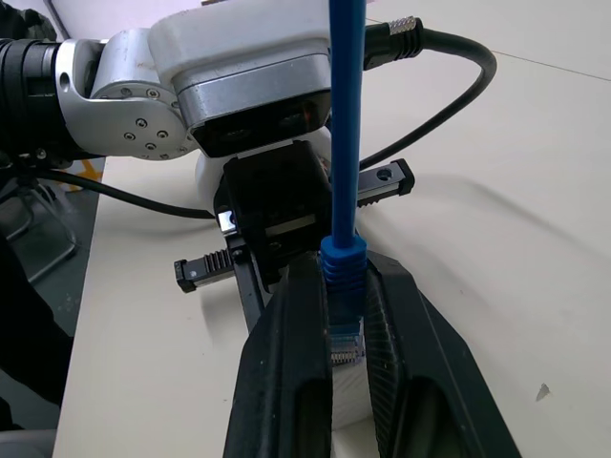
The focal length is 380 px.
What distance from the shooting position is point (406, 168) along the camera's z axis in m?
0.161

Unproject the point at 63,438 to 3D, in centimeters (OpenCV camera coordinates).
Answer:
(-10.4, 9.0, 16.2)

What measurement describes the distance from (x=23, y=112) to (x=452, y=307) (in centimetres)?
23.4

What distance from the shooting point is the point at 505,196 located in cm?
22.8

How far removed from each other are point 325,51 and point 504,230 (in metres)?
0.160

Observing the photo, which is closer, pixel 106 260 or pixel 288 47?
pixel 288 47

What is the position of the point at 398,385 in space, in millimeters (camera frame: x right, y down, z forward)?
(16, 25, 60)

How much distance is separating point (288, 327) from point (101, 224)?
24.7 centimetres

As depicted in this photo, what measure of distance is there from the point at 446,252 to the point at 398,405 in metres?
0.159

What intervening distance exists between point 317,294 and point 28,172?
216 mm

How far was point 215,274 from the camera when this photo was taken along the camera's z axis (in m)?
0.171

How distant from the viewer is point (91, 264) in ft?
0.785

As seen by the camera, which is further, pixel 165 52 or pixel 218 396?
pixel 218 396

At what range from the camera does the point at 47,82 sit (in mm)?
186

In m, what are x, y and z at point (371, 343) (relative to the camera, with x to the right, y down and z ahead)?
(0.014, 0.023, 0.076)

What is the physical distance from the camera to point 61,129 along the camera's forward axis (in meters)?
0.196

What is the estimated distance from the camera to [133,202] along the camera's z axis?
22.8 centimetres

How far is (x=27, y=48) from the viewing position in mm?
187

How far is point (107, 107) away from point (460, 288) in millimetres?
199

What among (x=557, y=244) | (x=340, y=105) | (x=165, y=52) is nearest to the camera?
(x=340, y=105)

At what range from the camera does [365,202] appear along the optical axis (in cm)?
16.7

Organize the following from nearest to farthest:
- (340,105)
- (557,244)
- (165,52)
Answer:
(340,105) → (165,52) → (557,244)

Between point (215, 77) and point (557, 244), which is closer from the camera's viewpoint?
point (215, 77)
